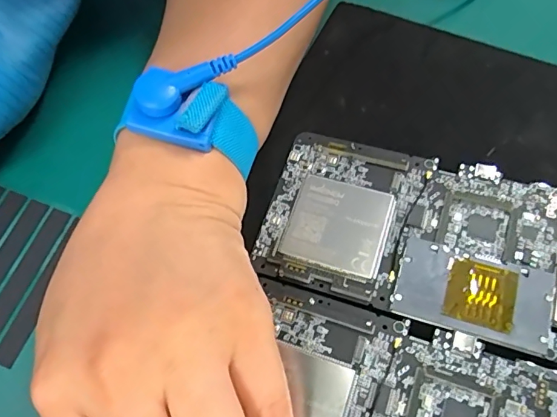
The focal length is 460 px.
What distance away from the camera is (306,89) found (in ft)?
0.76

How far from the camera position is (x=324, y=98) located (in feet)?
0.76

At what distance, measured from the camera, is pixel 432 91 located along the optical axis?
0.751ft

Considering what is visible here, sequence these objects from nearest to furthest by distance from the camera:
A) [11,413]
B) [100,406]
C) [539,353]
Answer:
1. [100,406]
2. [539,353]
3. [11,413]

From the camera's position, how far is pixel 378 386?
167 mm

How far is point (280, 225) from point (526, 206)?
104mm

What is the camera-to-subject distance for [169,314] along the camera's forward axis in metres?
0.13

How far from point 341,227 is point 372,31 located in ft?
0.40

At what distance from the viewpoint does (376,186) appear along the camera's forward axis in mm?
203

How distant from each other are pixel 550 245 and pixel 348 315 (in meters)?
0.09

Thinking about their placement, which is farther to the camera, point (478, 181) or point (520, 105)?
point (520, 105)

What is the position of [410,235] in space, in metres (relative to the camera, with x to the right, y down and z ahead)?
(0.056, 0.011, 0.191)

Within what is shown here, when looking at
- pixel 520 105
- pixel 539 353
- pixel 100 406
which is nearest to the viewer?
pixel 100 406

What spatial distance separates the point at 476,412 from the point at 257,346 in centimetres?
8.4

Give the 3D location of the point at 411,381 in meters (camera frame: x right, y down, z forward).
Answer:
(0.049, 0.064, 0.166)

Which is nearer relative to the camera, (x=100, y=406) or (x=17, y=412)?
(x=100, y=406)

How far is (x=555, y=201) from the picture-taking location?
0.19 meters

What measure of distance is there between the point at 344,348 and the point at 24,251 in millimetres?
153

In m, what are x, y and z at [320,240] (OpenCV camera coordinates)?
(0.018, 0.014, 0.193)

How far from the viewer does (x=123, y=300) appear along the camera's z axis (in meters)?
0.14

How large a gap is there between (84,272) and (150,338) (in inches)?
1.45

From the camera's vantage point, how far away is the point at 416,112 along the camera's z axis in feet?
0.73
